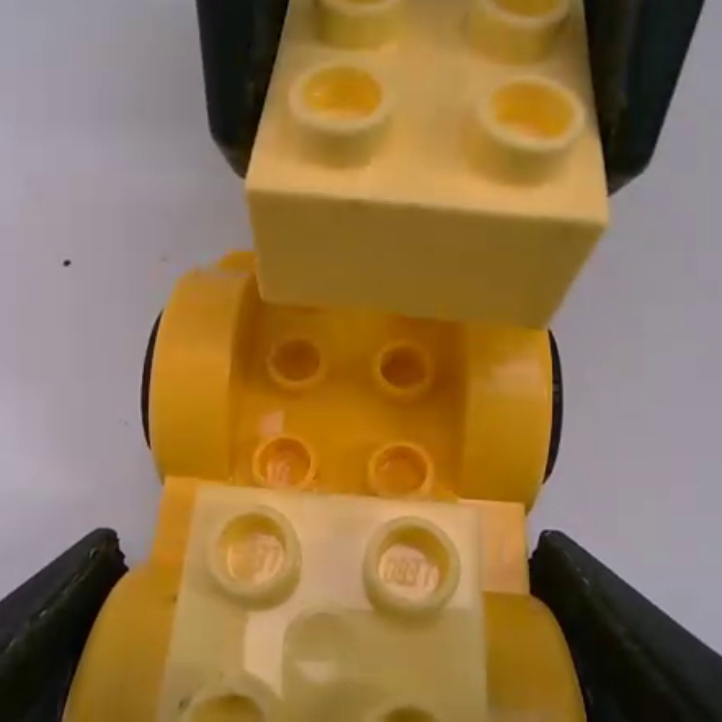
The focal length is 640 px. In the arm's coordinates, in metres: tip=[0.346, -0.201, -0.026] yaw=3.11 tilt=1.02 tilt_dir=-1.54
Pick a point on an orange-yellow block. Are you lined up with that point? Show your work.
Orange-yellow block: at (273, 396)
Where the gripper would land if lowered straight down: (321, 567)
Error right in the picture ≈ -0.006 m
Error up in the picture ≈ 0.021 m
Picture right, in the arm's axes = (cos(yaw), sin(yaw)) = (cos(3.11), sin(3.11)) = (-1.000, 0.032)
Picture up, in the arm's axes = (-sin(yaw), cos(yaw)) = (-0.032, -1.000)
Move = error right × picture right + error up × picture up = -0.006 × (-1.000, 0.032) + 0.021 × (-0.032, -1.000) = (0.005, -0.021) m
Goal = tip + move = (0.346, -0.201) + (0.005, -0.021) = (0.351, -0.222) m
Distance to move = √(0.005² + (-0.021)²) = 0.022 m
Lined up (within 0.02 m)? 0.022 ≥ 0.02, so no
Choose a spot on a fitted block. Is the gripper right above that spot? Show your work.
Fitted block: at (425, 182)
Where the gripper would land if lowered straight down: (321, 567)
Error right in the picture ≈ 0.015 m
Error up in the picture ≈ 0.019 m
Picture right, in the arm's axes = (cos(yaw), sin(yaw)) = (cos(3.11), sin(3.11)) = (-1.000, 0.032)
Picture up, in the arm's axes = (-sin(yaw), cos(yaw)) = (-0.032, -1.000)
Move = error right × picture right + error up × picture up = 0.015 × (-1.000, 0.032) + 0.019 × (-0.032, -1.000) = (-0.016, -0.019) m
Goal = tip + move = (0.346, -0.201) + (-0.016, -0.019) = (0.330, -0.220) m
Distance to move = √((-0.016)² + (-0.019)²) = 0.025 m
Lined up (within 0.02 m)? 0.025 ≥ 0.02, so no
